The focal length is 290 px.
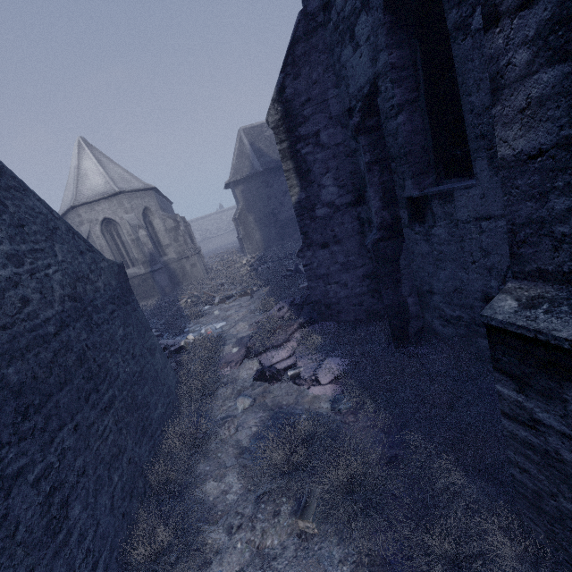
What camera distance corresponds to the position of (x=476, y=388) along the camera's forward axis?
12.8 feet

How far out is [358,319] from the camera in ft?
21.2

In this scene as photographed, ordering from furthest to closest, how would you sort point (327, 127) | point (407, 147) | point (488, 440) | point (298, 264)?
point (298, 264) > point (327, 127) > point (407, 147) > point (488, 440)

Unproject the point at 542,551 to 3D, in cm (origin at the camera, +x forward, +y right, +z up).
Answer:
(203, 182, -189)

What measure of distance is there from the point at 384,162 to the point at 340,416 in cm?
398

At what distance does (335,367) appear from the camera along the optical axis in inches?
204

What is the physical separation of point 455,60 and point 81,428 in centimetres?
561

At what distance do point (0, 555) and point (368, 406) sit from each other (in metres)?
3.85

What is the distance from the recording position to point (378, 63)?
390cm

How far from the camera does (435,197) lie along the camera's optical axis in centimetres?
381

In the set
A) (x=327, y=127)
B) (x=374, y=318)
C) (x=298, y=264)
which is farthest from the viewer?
(x=298, y=264)

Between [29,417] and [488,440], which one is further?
[488,440]

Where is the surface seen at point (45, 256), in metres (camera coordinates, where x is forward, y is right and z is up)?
(3.63, -3.06, 0.37)

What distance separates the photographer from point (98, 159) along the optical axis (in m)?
19.3

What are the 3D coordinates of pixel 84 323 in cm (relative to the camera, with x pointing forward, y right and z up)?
(395, -278, -51)

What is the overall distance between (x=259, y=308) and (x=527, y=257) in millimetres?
8814

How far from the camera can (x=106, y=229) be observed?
18.9m

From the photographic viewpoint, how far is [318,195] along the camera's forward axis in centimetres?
583

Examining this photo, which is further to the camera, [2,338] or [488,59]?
[2,338]

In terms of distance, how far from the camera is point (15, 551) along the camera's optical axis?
212 centimetres

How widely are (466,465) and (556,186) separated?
2.70 metres

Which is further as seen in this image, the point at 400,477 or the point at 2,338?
the point at 400,477

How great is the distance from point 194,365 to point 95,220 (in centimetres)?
1602
